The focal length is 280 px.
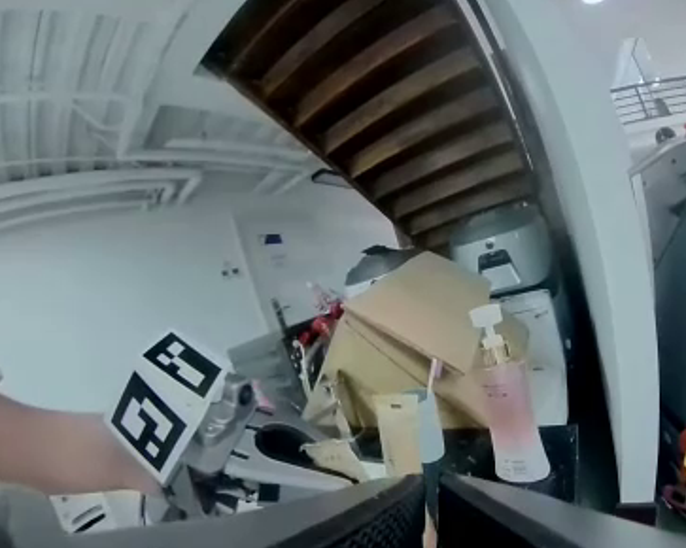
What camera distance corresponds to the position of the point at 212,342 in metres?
2.567

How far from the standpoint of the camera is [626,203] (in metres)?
0.385

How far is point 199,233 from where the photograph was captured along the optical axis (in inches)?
108.57

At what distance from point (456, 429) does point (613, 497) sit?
0.705 m

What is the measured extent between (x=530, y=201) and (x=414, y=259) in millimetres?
1786

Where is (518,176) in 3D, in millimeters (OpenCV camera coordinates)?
(1334, -843, 1978)

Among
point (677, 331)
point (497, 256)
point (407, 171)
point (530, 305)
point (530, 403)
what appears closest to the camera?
point (530, 403)

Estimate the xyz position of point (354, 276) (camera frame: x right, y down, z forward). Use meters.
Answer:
(0.067, 0.017, 1.798)

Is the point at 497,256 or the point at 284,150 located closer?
the point at 497,256

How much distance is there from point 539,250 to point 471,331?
981 mm

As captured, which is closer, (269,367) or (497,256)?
(269,367)

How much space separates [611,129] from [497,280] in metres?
0.989

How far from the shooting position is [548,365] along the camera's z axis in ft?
2.534

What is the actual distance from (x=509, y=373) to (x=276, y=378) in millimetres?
1008

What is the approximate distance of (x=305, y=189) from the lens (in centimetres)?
368.1

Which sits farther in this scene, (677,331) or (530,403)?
(677,331)

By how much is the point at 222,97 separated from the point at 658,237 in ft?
7.754

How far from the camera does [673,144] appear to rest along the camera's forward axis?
1.189ft

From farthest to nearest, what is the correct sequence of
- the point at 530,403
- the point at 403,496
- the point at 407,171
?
the point at 407,171, the point at 530,403, the point at 403,496

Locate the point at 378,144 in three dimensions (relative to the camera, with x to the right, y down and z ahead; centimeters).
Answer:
(21.9, -93.5, 203.6)

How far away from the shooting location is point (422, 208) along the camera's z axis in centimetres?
249.5

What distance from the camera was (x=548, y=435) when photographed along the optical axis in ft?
1.091

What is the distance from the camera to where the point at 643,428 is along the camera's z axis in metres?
0.348
